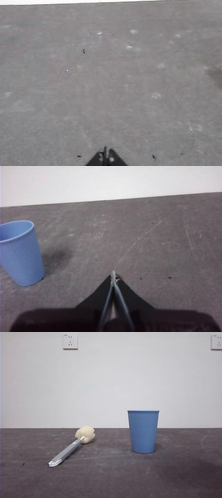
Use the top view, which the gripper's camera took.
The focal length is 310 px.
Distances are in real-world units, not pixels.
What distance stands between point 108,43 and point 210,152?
290mm

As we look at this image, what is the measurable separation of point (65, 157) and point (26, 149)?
4.3 cm

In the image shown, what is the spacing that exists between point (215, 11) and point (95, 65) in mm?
349

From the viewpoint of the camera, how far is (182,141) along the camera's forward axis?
31.3 centimetres

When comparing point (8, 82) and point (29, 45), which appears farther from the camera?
point (29, 45)

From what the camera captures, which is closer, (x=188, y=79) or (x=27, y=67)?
(x=188, y=79)

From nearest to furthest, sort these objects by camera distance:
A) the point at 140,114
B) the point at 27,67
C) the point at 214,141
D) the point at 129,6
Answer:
the point at 214,141 → the point at 140,114 → the point at 27,67 → the point at 129,6

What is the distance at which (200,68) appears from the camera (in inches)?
17.81

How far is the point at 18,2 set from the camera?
721 millimetres

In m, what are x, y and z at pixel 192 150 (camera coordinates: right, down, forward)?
(0.080, 0.066, 0.303)

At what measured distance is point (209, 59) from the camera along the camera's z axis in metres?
0.479

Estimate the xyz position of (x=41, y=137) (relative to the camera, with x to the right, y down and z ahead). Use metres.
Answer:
(-0.073, 0.058, 0.319)

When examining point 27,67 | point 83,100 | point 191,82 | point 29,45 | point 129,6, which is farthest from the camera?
point 129,6

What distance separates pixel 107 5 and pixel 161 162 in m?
0.504

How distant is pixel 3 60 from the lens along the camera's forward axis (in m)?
0.478

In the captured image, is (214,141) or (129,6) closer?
(214,141)

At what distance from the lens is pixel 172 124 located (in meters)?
0.337

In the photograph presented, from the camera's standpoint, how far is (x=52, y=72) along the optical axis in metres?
0.446

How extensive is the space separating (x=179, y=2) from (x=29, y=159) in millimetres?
567

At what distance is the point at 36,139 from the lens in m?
0.317

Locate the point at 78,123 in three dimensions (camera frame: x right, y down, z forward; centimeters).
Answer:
(-3.6, 4.5, 34.0)

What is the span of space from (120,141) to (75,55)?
0.218m

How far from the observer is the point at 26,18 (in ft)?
2.137
